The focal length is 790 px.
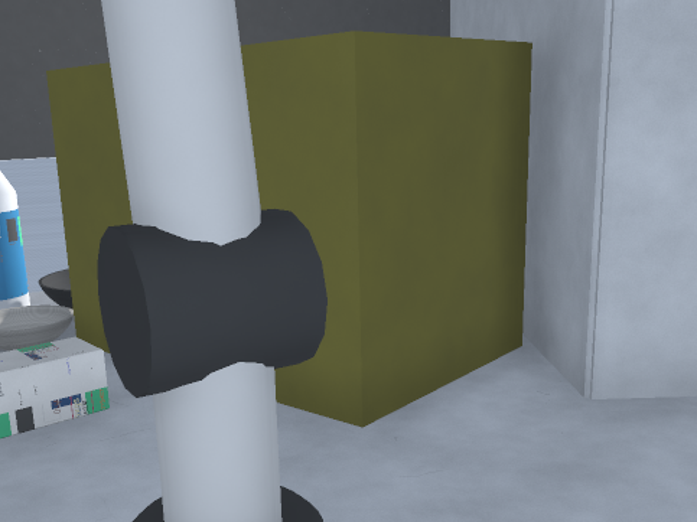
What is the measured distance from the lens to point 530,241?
61.7 centimetres

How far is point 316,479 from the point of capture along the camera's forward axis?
393 mm

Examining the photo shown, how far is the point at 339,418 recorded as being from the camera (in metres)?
0.469

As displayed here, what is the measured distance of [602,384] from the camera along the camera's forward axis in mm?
497

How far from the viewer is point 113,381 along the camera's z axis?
1.794 ft

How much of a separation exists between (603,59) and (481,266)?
15.2cm

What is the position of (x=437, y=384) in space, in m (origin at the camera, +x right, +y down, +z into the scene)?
(0.059, 0.081, 0.521)

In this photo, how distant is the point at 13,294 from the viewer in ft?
2.465

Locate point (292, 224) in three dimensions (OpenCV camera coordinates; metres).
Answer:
(-0.019, -0.012, 0.268)

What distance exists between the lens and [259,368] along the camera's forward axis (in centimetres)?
26.1

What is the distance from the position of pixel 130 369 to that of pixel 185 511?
0.054 meters

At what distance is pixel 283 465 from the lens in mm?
410

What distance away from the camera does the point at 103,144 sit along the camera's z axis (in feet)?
1.874

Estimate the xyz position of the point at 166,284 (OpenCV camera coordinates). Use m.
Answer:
(-0.055, 0.007, 0.233)
